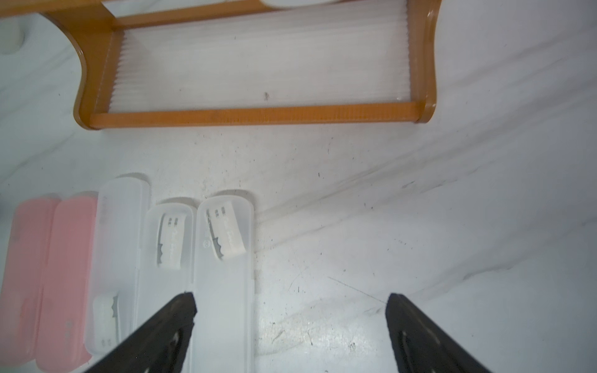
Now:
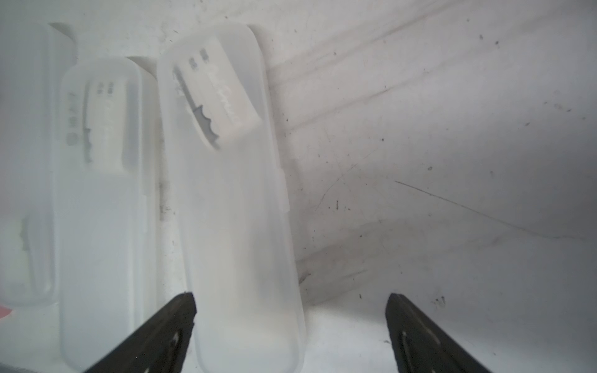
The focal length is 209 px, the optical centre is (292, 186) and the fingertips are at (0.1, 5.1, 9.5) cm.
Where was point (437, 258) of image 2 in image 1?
[350, 320]
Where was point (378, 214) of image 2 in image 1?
[319, 295]
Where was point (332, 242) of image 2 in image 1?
[296, 311]
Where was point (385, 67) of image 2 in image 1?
[321, 215]
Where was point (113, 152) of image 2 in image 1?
[175, 258]
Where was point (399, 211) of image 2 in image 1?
[330, 294]
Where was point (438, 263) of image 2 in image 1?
[351, 323]
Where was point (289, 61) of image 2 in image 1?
[273, 208]
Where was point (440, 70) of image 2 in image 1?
[347, 219]
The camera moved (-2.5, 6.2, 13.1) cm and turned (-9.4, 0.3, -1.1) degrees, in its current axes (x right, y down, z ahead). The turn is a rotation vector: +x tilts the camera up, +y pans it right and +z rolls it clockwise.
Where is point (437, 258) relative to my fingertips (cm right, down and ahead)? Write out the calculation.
Same point in image 1: (350, 320)
Lens distortion: small
Without the rotation = (350, 320) rotated by (9.4, -0.3, 1.1) degrees = (342, 277)
Shift in x = 342 - 437 = -95 px
Pixels from centre = 342 - 292 = 50 px
Depth = (focal length * move right - pixels from centre * move ahead) / shift = (209 * (-2.5) - 50 * 13.1) / (-95) = (-522.5 - 655) / (-95) = -1177.5 / (-95) = 12.4 cm
Right of the camera: about 8.6 cm
Down from the camera: about 4.0 cm
Offset = (right, down, depth) - fingertips = (8.6, 4.0, 12.4) - (0.1, 5.1, 9.5) = (8.5, -1.1, 2.9) cm
Between the fingers? no
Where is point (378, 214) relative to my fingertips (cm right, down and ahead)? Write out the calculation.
Same point in image 1: (319, 295)
Lens distortion: small
Without the rotation = (319, 295) rotated by (9.4, -0.3, 1.1) degrees = (314, 255)
Shift in x = 314 - 378 = -64 px
Pixels from centre = 314 - 292 = 22 px
Depth = (focal length * move right - pixels from centre * move ahead) / shift = (209 * (-2.5) - 22 * 13.1) / (-64) = (-522.5 - 288.2) / (-64) = -810.7 / (-64) = 12.7 cm
Right of the camera = (x - centre x) * depth / focal length = (378 - 292) * 12.7 / 209 = 5.2 cm
Down from the camera = (y - centre y) * depth / focal length = (214 - 186) * 12.7 / 209 = 1.7 cm
Offset = (right, down, depth) - fingertips = (5.2, 1.7, 12.7) - (0.1, 5.1, 9.5) = (5.1, -3.4, 3.2) cm
Between the fingers? no
